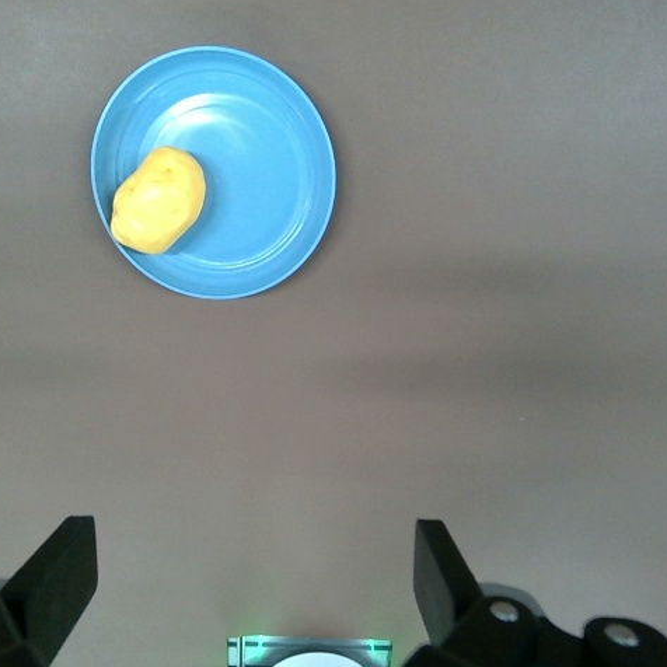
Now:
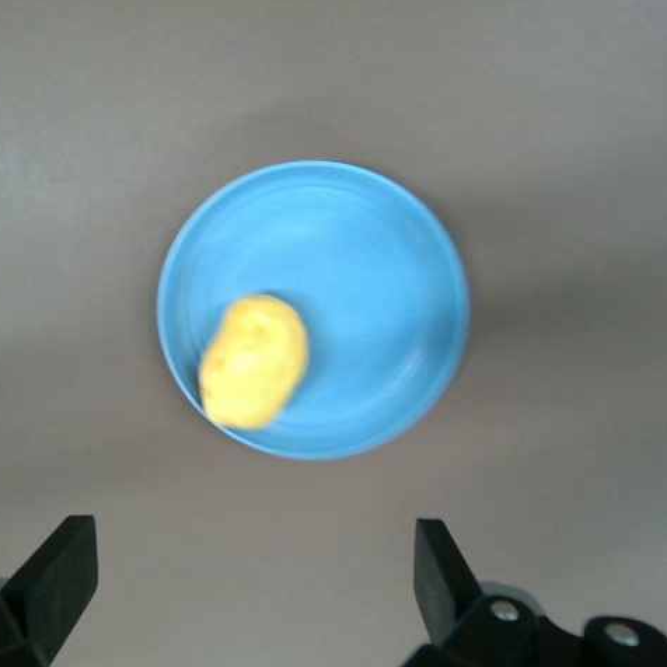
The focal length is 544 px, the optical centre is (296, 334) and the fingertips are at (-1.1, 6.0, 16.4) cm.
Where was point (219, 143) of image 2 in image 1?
[177, 17]
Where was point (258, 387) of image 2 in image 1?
[157, 217]
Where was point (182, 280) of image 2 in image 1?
[120, 121]
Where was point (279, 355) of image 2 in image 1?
[179, 195]
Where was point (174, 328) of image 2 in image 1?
[104, 158]
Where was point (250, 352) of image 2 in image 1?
[157, 185]
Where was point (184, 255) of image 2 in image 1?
[126, 100]
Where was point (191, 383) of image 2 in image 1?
[107, 207]
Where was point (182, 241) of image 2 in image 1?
[127, 86]
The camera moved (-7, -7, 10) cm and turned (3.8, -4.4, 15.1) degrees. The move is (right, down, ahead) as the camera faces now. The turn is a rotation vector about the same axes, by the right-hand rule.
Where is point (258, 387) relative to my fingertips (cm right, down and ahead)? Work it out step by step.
Same point in image 1: (157, 217)
Lens distortion: small
With the camera's turn undone = (157, 217) rotated by (-3.8, 4.4, -15.1) degrees = (181, 289)
Disparity in y = 289 - 387 = -98 px
Pixels from centre = 289 - 334 = -45 px
Depth = (focal length × move down - pixels from centre × move ahead) / disparity = (544 × (-7) - (-45) × 10) / (-98) = (-3808 - (-450)) / (-98) = -3358 / (-98) = 34.3 cm
Right of the camera = (x - centre x) × depth / focal length = (258 - 296) × 34.3 / 544 = -2.4 cm
Down from the camera = (y - centre y) × depth / focal length = (387 - 334) × 34.3 / 544 = 3.3 cm
Offset = (right, down, depth) - fingertips = (-2.4, 3.3, 34.3) - (-1.1, 6.0, 16.4) = (-1.3, -2.7, 17.9) cm
Between the fingers? no
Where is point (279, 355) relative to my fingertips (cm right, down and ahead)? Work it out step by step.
Same point in image 1: (179, 195)
Lens distortion: small
With the camera's turn undone = (179, 195) rotated by (-3.8, 4.4, -15.1) degrees = (196, 263)
Disparity in y = 263 - 355 = -92 px
Pixels from centre = 263 - 334 = -71 px
Depth = (focal length × move down - pixels from centre × move ahead) / disparity = (544 × (-7) - (-71) × 10) / (-92) = (-3808 - (-710)) / (-92) = -3098 / (-92) = 33.7 cm
Right of the camera = (x - centre x) × depth / focal length = (279 - 296) × 33.7 / 544 = -1.1 cm
Down from the camera = (y - centre y) × depth / focal length = (355 - 334) × 33.7 / 544 = 1.3 cm
Offset = (right, down, depth) - fingertips = (-1.1, 1.3, 33.7) - (-1.1, 6.0, 16.4) = (0.0, -4.7, 17.3) cm
Between the fingers? no
